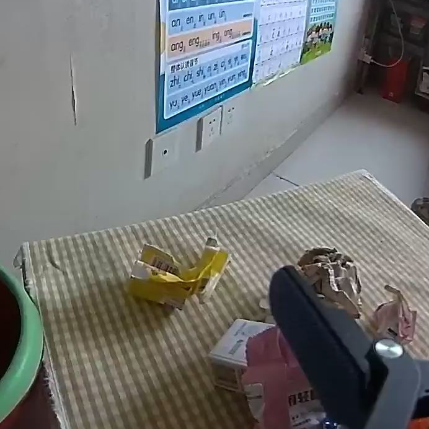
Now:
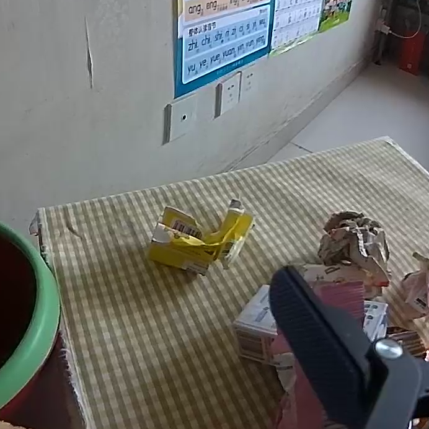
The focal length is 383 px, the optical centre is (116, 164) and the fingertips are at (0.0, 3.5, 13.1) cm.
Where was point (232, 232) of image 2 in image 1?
[208, 268]
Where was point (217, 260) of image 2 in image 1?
[193, 295]
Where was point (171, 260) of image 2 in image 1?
[150, 294]
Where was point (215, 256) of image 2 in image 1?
[191, 291]
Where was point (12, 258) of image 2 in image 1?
out of view
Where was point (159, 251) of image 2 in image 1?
[138, 286]
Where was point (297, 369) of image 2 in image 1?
[267, 397]
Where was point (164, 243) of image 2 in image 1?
[143, 279]
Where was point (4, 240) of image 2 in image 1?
out of view
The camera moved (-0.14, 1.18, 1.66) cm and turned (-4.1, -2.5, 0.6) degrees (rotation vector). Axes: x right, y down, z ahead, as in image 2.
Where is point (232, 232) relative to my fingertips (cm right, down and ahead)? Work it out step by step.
Match in image 1: (208, 268)
Lens distortion: small
Without the rotation = (208, 268) rotated by (4.1, 2.5, -0.6) degrees = (225, 239)
Shift in x = 225 - 232 = -7 px, too small to triangulate
Depth ≈ 33.6 cm
Right of the camera ≈ 10.6 cm
Down from the camera ≈ 6.2 cm
From the fingertips = (right, down, depth) - fingertips = (10.6, 6.2, 33.6) - (0.0, 3.5, 13.1) = (10.6, 2.7, 20.5) cm
If I closed now, would that point be between the fingertips? no
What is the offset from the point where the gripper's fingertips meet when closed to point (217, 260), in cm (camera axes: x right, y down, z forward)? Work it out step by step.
Match in image 1: (193, 295)
Lens distortion: small
Without the rotation = (193, 295) rotated by (4.1, 2.5, -0.6) degrees = (210, 265)
Shift in x = 210 - 217 = -7 px, too small to triangulate
Depth ≈ 35.5 cm
Right of the camera ≈ 9.8 cm
Down from the camera ≈ 9.3 cm
From the fingertips = (right, down, depth) - fingertips = (9.8, 9.3, 35.5) - (0.0, 3.5, 13.1) = (9.8, 5.8, 22.4) cm
If I closed now, would that point be between the fingertips? no
